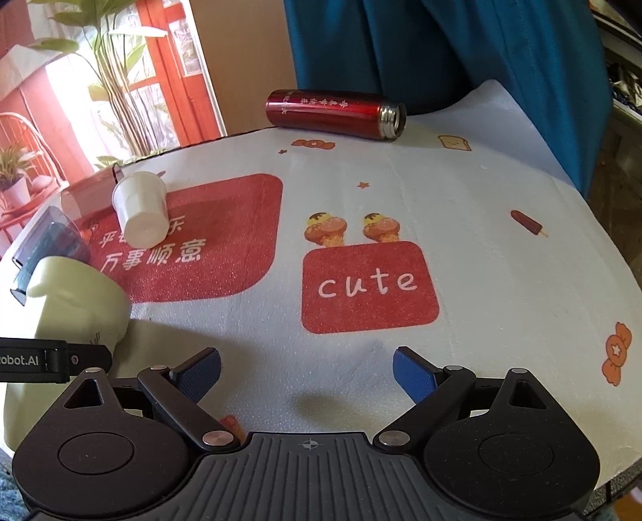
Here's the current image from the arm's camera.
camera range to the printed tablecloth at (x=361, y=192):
28.2 cm.
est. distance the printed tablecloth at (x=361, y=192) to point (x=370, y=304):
13.1 cm.
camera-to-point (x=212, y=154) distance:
40.5 cm.
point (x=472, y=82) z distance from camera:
33.9 cm.
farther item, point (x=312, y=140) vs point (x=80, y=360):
Point (x=312, y=140).
